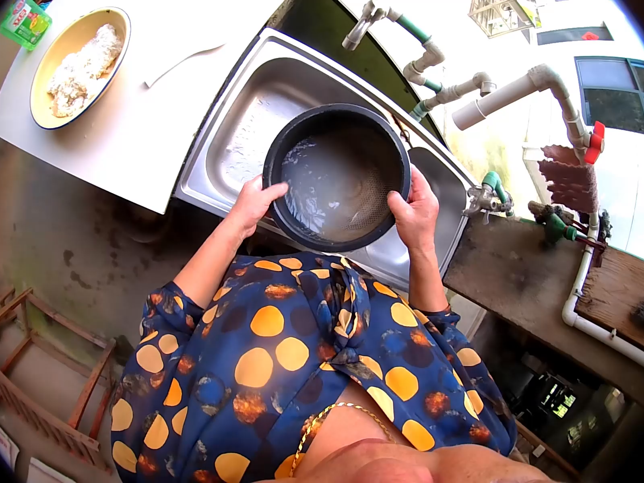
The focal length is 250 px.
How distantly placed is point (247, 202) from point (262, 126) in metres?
0.380

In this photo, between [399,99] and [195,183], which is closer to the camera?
[195,183]

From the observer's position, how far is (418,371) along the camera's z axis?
190 millimetres

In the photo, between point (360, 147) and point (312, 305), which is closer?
point (312, 305)

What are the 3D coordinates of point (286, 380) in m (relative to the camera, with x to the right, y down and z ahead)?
(-0.026, 0.107, 0.168)

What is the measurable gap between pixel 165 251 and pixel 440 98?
115.3 centimetres

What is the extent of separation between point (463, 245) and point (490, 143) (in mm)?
2183

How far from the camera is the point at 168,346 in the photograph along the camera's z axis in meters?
0.220

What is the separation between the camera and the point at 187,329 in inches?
10.65

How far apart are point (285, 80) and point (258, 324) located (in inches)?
24.54

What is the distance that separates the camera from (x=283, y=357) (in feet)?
0.593

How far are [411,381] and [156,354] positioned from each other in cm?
25.0

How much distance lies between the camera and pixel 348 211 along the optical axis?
1.633ft

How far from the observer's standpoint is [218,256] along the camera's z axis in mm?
335

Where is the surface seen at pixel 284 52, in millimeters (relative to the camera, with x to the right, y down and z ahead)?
(-79, -407, 418)

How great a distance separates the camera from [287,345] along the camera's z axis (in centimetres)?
19.0

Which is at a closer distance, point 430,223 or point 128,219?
point 430,223

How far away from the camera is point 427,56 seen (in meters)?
0.317

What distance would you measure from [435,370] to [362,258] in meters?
0.451

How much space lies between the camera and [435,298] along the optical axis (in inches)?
13.01

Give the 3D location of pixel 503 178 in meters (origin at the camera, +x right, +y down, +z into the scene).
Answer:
(2.167, -0.738, 2.304)

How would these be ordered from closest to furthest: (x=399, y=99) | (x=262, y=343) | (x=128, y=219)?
1. (x=262, y=343)
2. (x=399, y=99)
3. (x=128, y=219)

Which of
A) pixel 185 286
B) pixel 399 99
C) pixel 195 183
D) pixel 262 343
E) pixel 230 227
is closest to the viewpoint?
pixel 262 343
